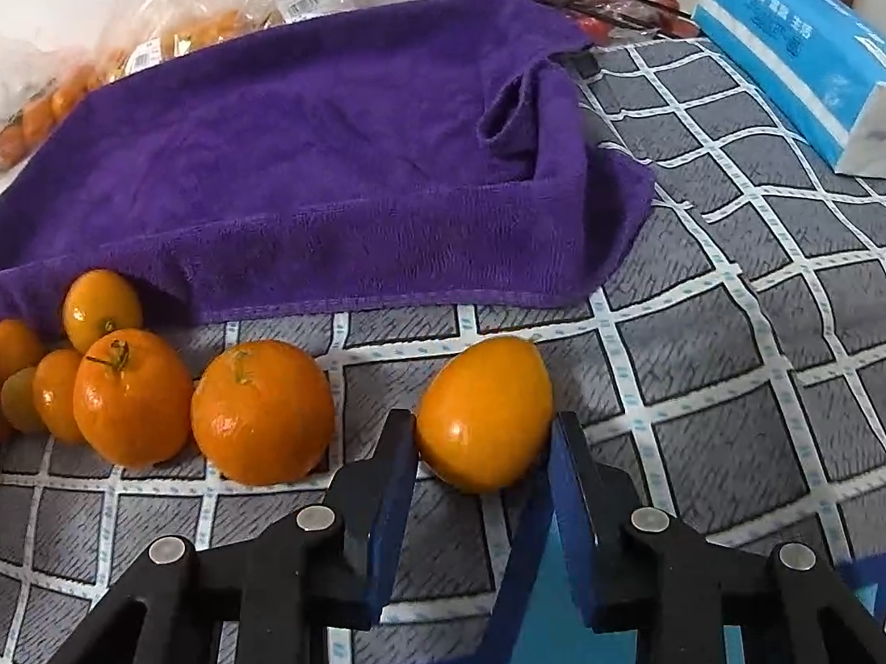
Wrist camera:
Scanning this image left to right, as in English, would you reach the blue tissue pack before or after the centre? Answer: After.
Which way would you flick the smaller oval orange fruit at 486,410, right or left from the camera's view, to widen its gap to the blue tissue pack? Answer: Left.
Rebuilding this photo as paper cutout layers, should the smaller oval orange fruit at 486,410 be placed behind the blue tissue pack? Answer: No.
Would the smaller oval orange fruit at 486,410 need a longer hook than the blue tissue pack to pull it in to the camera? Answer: No.
